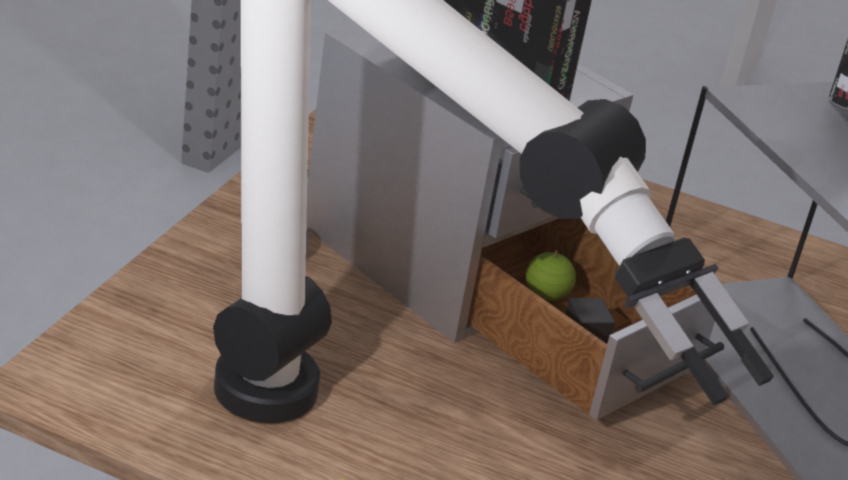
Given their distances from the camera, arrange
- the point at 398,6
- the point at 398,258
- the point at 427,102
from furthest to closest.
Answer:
1. the point at 398,258
2. the point at 427,102
3. the point at 398,6

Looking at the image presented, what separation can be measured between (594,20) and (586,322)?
3.099m

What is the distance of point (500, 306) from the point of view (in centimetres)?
181.4

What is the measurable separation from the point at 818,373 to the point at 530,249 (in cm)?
41.6

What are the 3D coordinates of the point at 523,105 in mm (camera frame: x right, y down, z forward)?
(97, -131, 1438)

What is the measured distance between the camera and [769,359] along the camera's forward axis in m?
1.907

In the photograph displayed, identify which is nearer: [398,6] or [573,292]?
[398,6]

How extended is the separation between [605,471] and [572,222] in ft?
1.275

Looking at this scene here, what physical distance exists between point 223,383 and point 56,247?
5.641 feet

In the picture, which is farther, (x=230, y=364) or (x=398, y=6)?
(x=230, y=364)

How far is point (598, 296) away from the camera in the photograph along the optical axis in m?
1.952

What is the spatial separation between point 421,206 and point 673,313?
1.108 ft

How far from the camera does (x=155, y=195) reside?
11.557 ft

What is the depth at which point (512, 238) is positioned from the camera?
201.2 cm

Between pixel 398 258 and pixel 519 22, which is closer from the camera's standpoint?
pixel 519 22

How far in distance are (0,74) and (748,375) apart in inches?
103.68

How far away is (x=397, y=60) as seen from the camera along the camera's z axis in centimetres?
184.3

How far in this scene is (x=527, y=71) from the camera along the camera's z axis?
1455 mm

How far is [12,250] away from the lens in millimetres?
3248

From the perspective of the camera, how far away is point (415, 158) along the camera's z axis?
1816mm

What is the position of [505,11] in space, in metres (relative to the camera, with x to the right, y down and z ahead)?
(0.097, -0.273, 1.755)

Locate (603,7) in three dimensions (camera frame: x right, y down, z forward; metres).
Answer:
(0.598, -0.775, 4.904)

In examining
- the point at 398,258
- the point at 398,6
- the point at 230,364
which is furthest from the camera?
the point at 398,258
